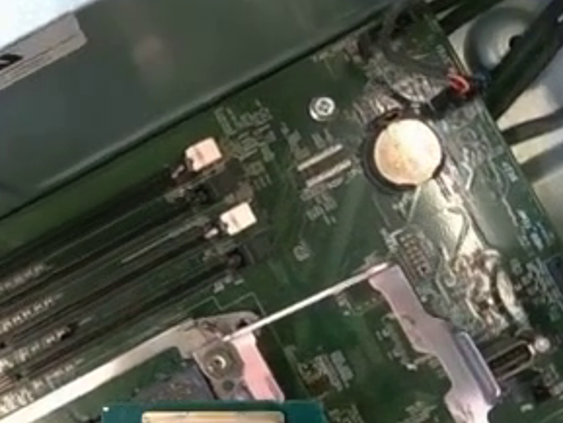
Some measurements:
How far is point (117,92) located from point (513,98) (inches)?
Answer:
5.5 inches
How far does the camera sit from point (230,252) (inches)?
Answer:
9.0 inches
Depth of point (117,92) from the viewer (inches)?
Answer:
6.7 inches
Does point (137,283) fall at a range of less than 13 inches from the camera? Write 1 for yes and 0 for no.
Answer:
1
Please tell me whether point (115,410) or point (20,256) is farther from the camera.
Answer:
point (20,256)
